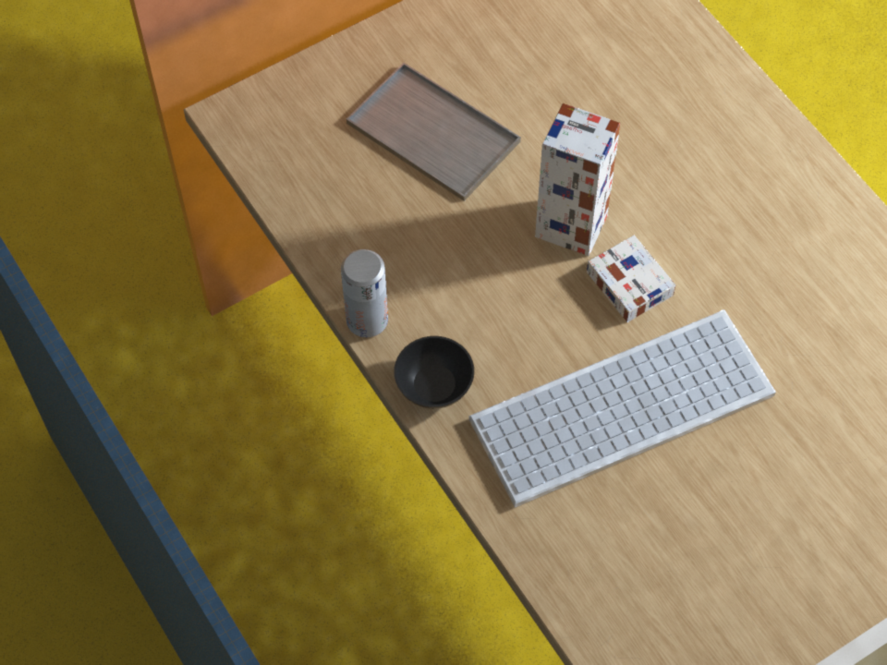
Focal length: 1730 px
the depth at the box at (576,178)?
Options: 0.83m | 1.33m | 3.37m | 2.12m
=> 2.12m
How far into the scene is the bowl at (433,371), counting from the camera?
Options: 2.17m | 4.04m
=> 2.17m
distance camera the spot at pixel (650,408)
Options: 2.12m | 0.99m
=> 2.12m
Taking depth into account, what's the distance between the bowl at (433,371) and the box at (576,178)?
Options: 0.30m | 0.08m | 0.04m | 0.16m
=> 0.30m
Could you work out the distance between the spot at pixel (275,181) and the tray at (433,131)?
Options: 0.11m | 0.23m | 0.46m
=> 0.23m
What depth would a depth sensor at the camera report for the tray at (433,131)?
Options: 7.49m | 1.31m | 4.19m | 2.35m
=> 2.35m
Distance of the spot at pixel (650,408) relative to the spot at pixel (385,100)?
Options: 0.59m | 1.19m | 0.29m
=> 0.59m
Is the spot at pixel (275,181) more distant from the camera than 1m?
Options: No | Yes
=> Yes
